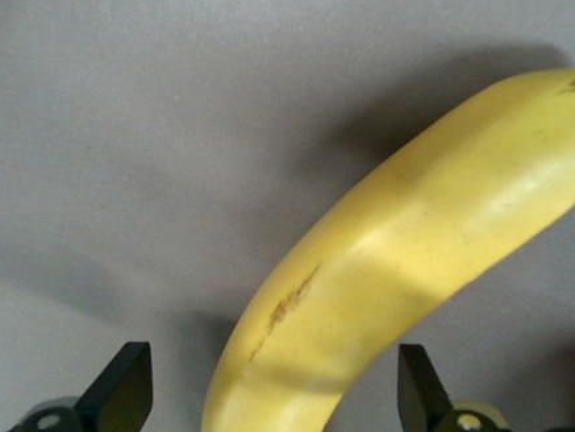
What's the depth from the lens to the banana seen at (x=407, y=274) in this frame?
Somewhere near 4.9 in.
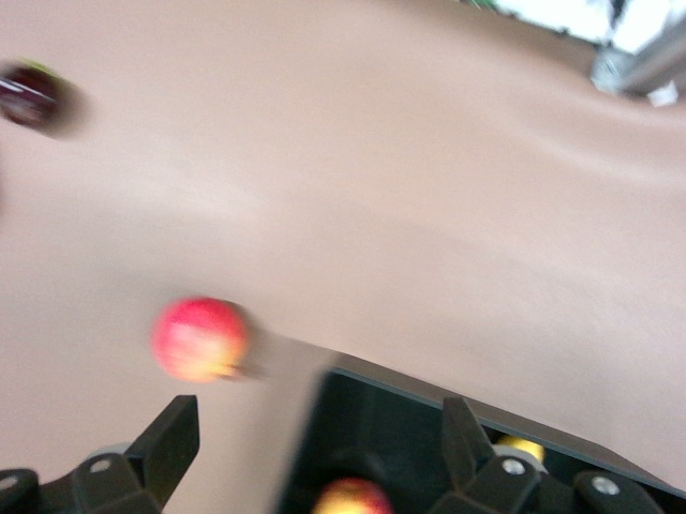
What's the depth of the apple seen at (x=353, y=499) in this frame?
Somewhere near 14.6 in.
